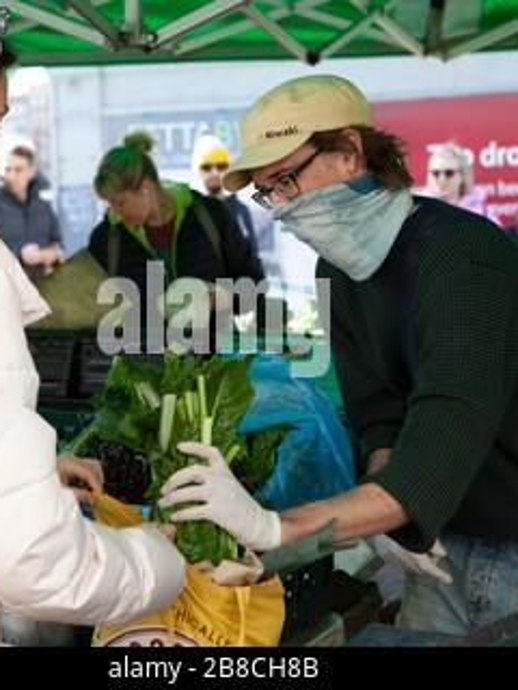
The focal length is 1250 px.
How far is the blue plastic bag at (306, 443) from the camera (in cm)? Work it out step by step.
Edges: (277, 355), (277, 510)
Physical span ≈ 29.4 cm
Apparent span = 510 − 355 = 155 px
Depth = focal length × physical span ÷ apparent span = 1250 × 29.4 ÷ 155 = 237.1 cm
